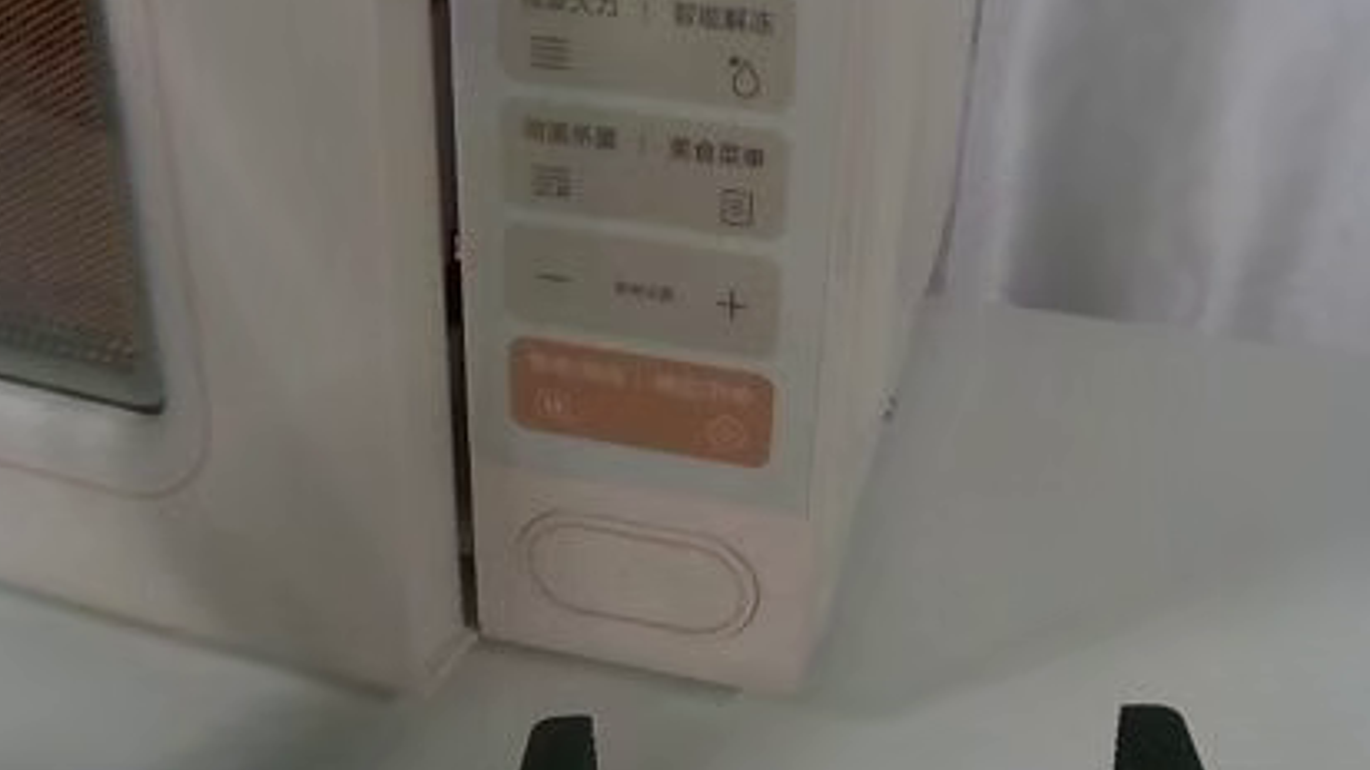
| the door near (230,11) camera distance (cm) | 26.0 |
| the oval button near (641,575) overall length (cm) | 5.8 |
